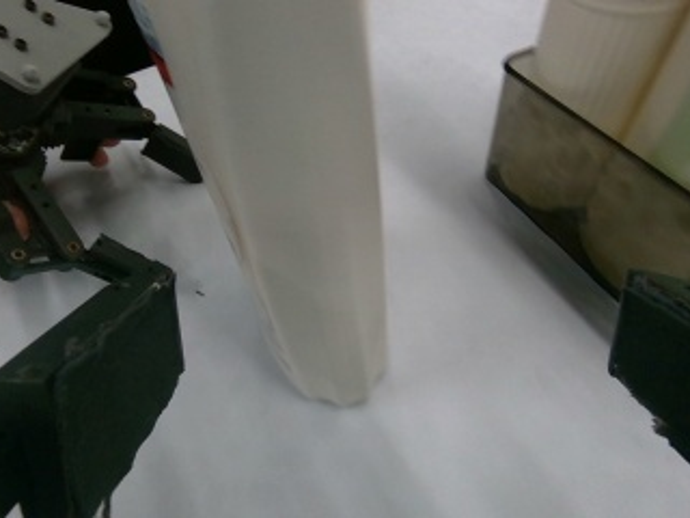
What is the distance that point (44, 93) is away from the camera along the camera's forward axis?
208 mm

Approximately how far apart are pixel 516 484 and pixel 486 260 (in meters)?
0.112

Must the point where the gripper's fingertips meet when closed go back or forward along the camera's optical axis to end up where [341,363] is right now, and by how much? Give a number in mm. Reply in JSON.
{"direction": "forward", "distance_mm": 73}

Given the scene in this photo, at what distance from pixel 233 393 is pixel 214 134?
5.65 inches

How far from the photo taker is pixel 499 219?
269mm

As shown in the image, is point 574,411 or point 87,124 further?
point 87,124

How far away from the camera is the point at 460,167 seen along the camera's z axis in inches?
11.67

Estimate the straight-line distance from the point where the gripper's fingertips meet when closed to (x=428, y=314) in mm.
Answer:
130

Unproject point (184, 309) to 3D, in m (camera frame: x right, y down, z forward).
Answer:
(-0.086, 0.027, 0.251)

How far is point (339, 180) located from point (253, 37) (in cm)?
4.1

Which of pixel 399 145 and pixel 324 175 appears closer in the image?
pixel 324 175

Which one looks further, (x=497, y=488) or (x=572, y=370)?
(x=572, y=370)

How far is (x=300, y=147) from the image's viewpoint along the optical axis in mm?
112

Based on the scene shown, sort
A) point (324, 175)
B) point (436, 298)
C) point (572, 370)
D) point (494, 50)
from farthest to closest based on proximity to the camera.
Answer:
point (494, 50) > point (436, 298) > point (572, 370) > point (324, 175)

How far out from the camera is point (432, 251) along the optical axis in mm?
260

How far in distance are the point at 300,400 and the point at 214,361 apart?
0.161ft

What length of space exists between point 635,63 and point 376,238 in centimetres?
13.7

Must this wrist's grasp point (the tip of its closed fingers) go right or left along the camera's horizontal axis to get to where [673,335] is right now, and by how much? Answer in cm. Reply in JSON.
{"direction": "right", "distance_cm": 4.4}

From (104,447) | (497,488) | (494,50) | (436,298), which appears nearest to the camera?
(104,447)

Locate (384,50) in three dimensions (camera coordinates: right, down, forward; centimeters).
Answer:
(3.3, -17.0, 38.2)

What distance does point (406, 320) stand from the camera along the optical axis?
0.774 ft

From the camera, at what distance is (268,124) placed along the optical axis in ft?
0.352

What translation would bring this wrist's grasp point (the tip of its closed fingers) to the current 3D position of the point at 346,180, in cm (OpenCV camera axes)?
(-1.0, -2.9, 1.1)

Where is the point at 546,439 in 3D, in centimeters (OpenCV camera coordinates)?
(8.6, 7.7, 19.7)

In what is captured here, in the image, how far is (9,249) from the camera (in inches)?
8.02

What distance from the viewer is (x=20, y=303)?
260mm
